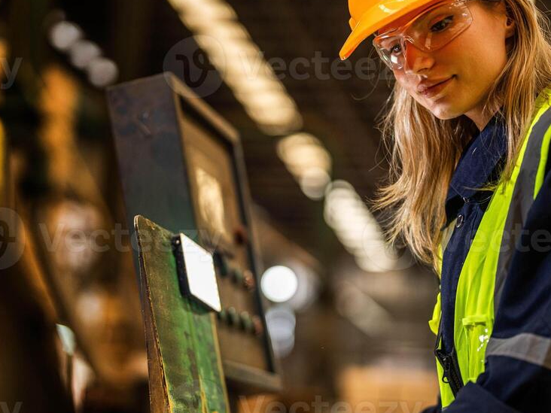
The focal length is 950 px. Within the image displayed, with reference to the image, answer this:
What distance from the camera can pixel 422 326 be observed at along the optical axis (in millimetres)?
25426

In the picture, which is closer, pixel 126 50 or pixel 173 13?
pixel 126 50

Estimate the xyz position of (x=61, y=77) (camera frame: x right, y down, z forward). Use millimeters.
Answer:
(-2394, -1435, 10628)

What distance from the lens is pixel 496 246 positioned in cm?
166

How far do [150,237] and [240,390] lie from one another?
88cm

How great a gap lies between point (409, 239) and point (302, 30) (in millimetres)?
8008

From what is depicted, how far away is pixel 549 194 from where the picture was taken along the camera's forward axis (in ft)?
5.11

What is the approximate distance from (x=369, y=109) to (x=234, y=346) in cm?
1069

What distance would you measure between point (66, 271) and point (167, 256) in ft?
20.1

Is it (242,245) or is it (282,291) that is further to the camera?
(282,291)

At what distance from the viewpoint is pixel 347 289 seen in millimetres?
24376

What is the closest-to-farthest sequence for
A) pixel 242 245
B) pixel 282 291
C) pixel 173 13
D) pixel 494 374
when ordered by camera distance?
pixel 494 374
pixel 242 245
pixel 173 13
pixel 282 291

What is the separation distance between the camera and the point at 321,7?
957cm

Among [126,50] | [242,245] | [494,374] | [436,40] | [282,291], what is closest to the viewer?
[494,374]

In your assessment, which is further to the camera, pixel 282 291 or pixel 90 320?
pixel 282 291

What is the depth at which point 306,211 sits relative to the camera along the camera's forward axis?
1866 centimetres

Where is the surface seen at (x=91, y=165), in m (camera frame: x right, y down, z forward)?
(-2.17, -0.48, 11.17)

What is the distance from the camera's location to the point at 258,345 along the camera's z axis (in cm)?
298

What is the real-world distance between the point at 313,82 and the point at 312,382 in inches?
165

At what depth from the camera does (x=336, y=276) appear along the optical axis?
683 inches

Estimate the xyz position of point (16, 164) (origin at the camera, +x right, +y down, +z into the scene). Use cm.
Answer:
(-138, -22, 504)

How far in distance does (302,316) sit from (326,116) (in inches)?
411

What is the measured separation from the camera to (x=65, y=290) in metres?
3.90
